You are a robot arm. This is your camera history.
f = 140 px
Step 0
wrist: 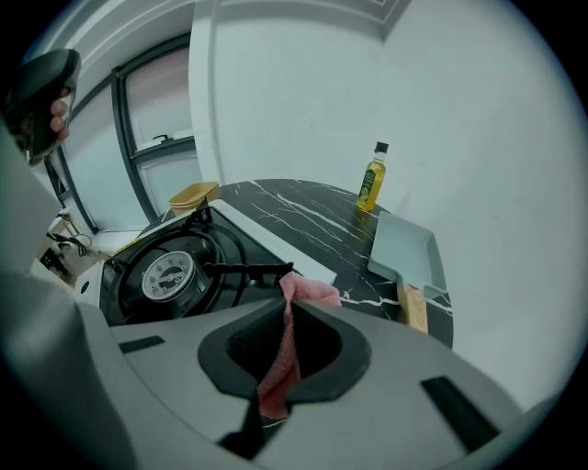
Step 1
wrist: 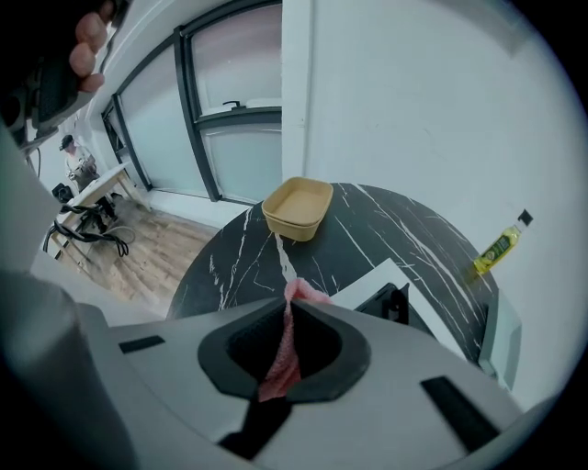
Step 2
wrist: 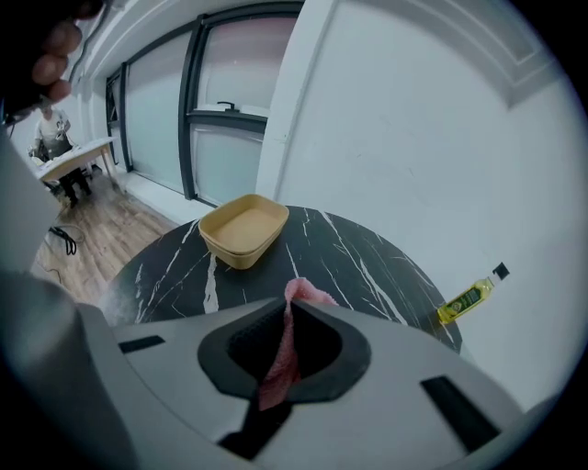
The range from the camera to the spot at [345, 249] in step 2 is 13.3 inches.
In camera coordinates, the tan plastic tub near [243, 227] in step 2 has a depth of 11.3 inches.
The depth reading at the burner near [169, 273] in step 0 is 5.2 inches.
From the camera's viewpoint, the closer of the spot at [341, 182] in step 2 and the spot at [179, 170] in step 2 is the spot at [341, 182] in step 2.
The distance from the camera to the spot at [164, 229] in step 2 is 40.1 inches.
